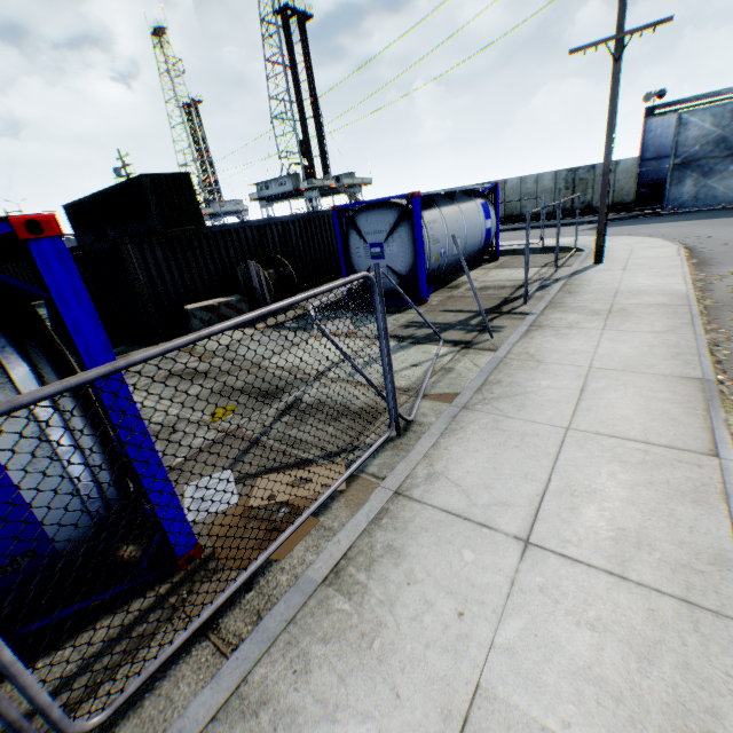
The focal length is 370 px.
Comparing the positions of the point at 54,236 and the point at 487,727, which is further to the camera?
the point at 54,236

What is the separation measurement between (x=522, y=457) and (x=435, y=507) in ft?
4.03

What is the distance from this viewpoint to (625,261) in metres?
12.0

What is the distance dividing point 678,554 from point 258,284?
1142cm

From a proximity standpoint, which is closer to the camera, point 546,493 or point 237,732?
point 237,732

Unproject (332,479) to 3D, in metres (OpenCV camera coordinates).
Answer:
(-0.35, 1.17, 3.81)

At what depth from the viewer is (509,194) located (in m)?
29.2

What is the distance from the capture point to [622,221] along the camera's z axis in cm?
2306

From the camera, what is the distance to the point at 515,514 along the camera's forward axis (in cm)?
339

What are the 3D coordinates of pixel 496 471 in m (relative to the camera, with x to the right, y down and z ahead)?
(1.40, 1.13, 3.95)

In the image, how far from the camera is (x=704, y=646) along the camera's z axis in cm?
227

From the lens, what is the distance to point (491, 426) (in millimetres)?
4707

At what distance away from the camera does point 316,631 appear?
106 inches

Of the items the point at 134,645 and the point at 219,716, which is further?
the point at 134,645

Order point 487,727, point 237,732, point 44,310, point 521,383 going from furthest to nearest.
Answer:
point 44,310 → point 521,383 → point 237,732 → point 487,727

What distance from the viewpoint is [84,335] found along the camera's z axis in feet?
8.33

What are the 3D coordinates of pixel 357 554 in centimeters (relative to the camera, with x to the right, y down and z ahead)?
(-8, 166, 324)

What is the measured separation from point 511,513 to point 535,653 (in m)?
1.18

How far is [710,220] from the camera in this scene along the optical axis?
18.5 m

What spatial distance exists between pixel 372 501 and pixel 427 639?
141 centimetres

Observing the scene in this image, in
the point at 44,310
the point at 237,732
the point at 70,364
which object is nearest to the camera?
the point at 237,732

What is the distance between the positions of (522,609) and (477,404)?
115 inches

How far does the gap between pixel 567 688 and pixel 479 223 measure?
1371 centimetres
